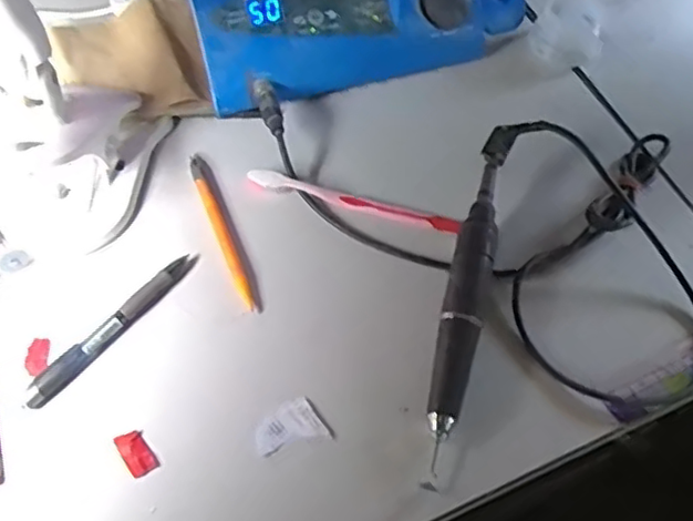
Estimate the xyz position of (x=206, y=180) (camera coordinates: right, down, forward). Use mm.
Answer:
(-99, -57, 495)

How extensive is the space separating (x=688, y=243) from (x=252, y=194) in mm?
297

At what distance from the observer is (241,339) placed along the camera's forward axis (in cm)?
44.4

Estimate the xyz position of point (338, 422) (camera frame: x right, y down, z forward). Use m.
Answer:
(-0.005, 0.097, 0.418)

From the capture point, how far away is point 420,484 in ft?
1.306

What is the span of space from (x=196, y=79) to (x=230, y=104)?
0.124ft

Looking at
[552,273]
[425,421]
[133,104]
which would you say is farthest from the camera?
[133,104]

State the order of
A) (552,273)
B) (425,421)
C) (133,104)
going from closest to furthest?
(425,421)
(552,273)
(133,104)

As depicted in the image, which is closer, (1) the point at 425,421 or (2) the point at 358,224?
(1) the point at 425,421

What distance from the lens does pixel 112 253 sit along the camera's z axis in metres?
0.476

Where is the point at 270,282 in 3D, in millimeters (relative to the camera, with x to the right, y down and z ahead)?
(-50, 14, 463)

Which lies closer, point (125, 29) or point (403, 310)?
point (403, 310)

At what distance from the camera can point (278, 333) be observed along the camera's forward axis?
448 mm

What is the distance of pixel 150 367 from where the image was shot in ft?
1.431

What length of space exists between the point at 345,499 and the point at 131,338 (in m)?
0.168

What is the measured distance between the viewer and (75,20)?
56.6 cm

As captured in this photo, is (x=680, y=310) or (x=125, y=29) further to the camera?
(x=125, y=29)

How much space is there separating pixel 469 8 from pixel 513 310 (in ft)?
0.791

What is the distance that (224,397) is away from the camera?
430mm

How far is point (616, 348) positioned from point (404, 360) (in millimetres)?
134

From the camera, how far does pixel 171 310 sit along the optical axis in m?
0.452

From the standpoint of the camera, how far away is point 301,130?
1.652 feet

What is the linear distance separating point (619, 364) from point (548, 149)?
161mm
